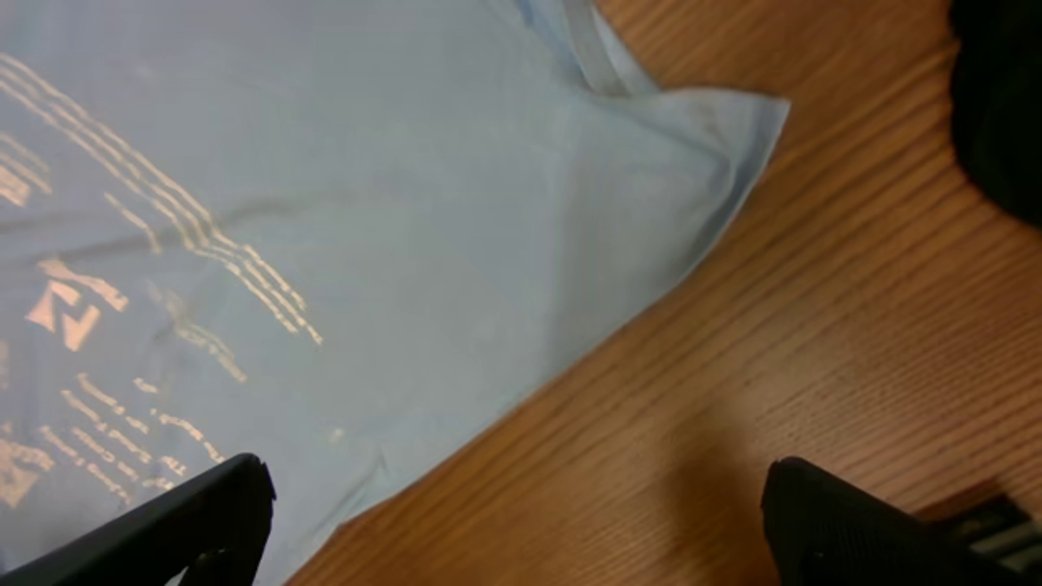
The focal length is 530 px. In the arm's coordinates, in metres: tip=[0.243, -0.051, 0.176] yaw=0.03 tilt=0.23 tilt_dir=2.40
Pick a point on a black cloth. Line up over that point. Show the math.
Black cloth: at (997, 80)
Where the gripper would land: (577, 263)
Gap right in the image ~ 0.161 m
Gap up in the image ~ 0.083 m
Image right, in the arm's axes = (cos(yaw), sin(yaw)) = (cos(0.03), sin(0.03)) = (1.000, 0.030)
Image up, in the arm's axes = (-sin(yaw), cos(yaw)) = (-0.030, 1.000)
Move = gap right * image right + gap up * image up = 0.161 * (1.000, 0.030) + 0.083 * (-0.030, 1.000) = (0.159, 0.088) m
Goal = tip + move = (0.243, -0.051) + (0.159, 0.088) = (0.402, 0.037) m
Distance to move = sqrt(0.159**2 + 0.088**2) = 0.182 m
Lined up before moving (within 0.02 m)? 0.182 >= 0.02, so no
